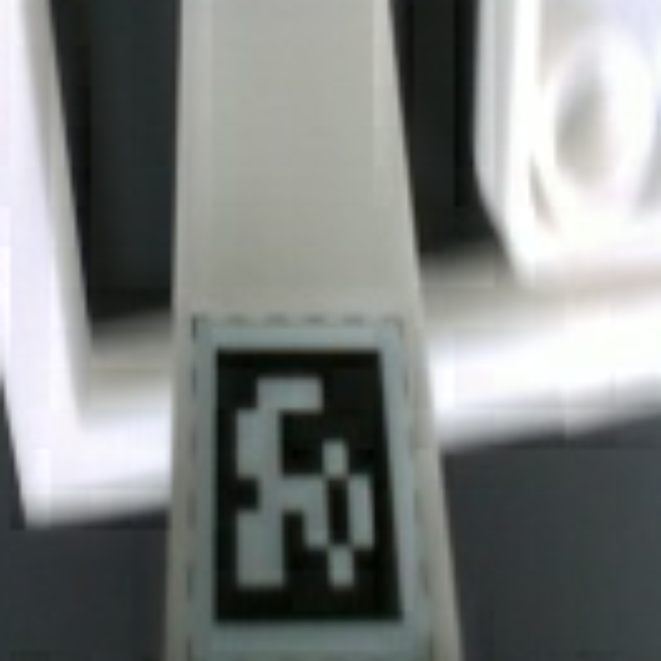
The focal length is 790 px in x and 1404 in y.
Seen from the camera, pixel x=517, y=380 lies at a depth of 262 mm.
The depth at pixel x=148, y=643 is 293 mm.
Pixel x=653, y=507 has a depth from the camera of 307 mm.
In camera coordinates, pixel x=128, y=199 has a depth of 248 mm.
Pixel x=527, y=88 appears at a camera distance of 246 mm.
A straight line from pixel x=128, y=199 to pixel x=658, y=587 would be 216 mm long.
